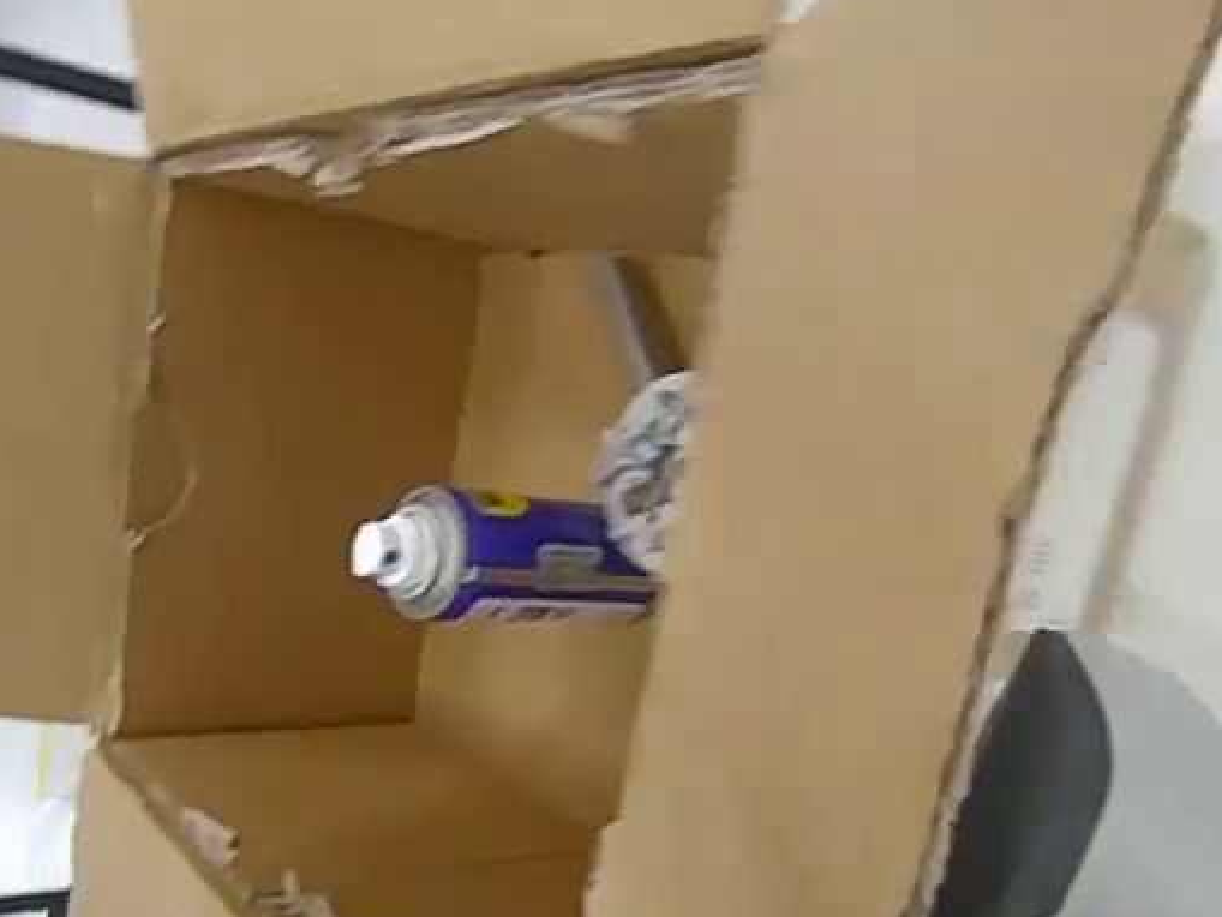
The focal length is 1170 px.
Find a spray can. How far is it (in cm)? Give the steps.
Position in the image: (454, 555)
Opposite edges: (504, 493), (504, 618)
Apparent span = 618 - 493 = 125 px
Actual span ≈ 4.1 cm
Depth = focal length * actual span / apparent span = 1170 * 4.1 / 125 = 38.4 cm
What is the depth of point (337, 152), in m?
0.33
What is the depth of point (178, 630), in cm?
48.5
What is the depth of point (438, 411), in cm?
52.4
